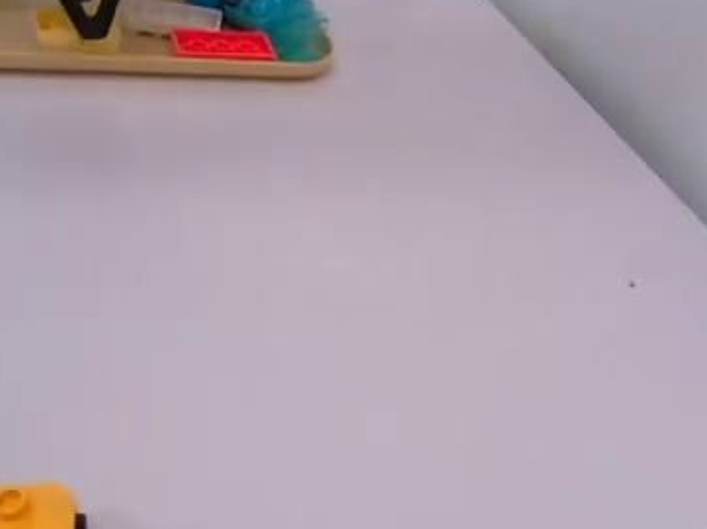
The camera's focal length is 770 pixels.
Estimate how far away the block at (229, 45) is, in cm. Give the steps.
Actual size ≈ 6.6 cm
Edges: (172, 43), (271, 47)
Apparent size = √((271 - 172)² + (47 - 43)²) = 99 px
Distance from the camera = focal length × actual size / apparent size = 770 × 6.6 / 99 = 51.3 cm
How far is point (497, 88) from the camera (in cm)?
56.7
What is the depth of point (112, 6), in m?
0.444
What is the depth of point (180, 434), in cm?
29.0
